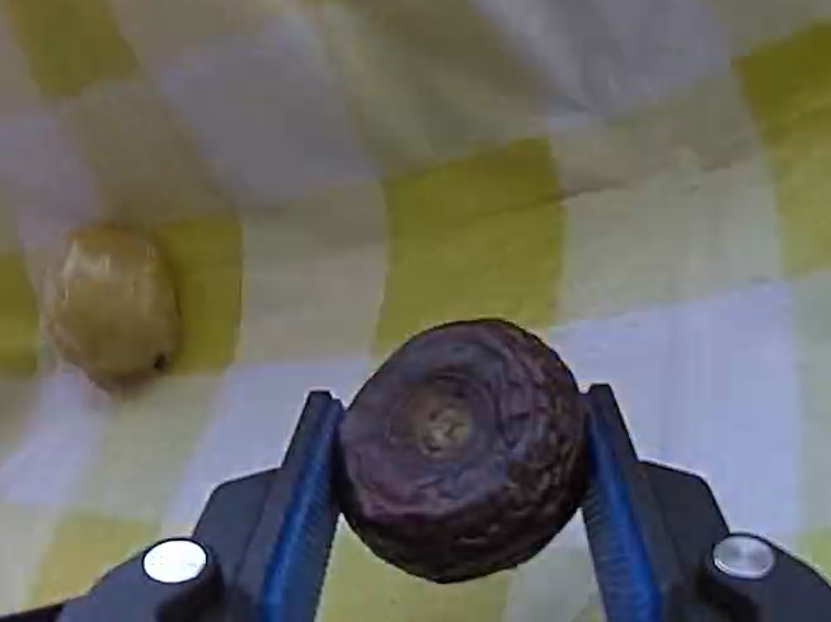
| less depth (the plastic-wrapped orange-yellow fruit at column 109, row 310 vs the dark brown wrinkled fruit at column 463, row 471) | dark brown wrinkled fruit |
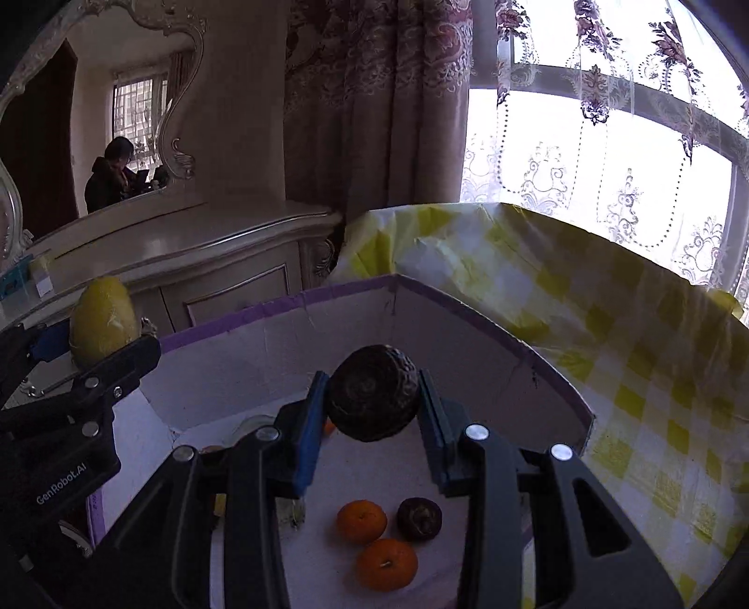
| less depth (the box at column 222, row 373 vs the dark wrinkled fruit at column 370, row 398) | dark wrinkled fruit |
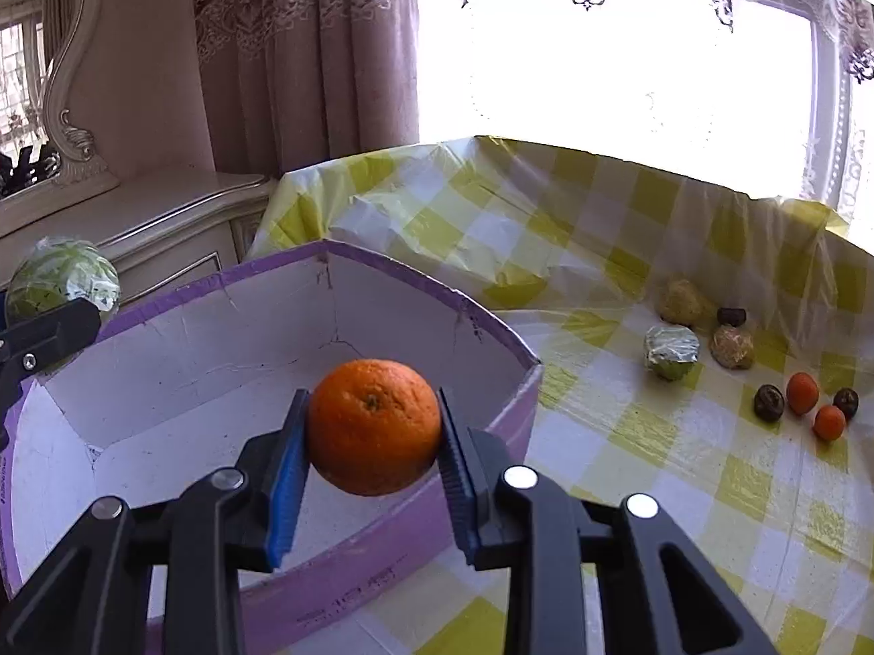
| less depth (the pale green plastic-wrapped fruit at column 62, row 268 vs the orange at column 371, row 414) | orange |
